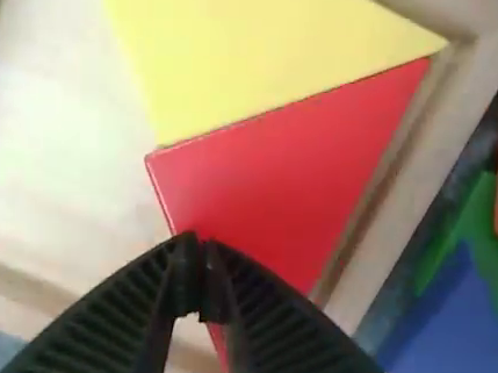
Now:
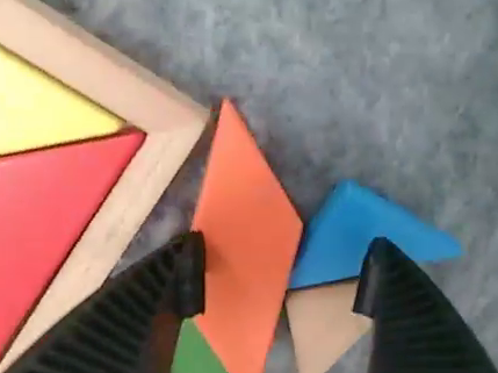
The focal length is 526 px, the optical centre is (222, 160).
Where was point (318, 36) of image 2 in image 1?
out of view
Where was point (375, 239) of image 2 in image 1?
out of view
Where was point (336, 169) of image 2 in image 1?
out of view
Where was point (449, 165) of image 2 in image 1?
out of view
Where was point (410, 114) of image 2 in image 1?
out of view
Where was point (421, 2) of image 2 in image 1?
out of view
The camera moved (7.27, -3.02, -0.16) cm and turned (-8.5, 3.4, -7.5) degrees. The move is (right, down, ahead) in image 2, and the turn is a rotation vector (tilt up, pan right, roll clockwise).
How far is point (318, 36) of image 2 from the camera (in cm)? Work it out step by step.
Match in image 1: out of view, so can't triangulate
Estimated depth ≈ 11.6 cm
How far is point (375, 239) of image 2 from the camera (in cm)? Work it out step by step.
Match in image 1: out of view, so can't triangulate
Estimated depth ≈ 12.5 cm
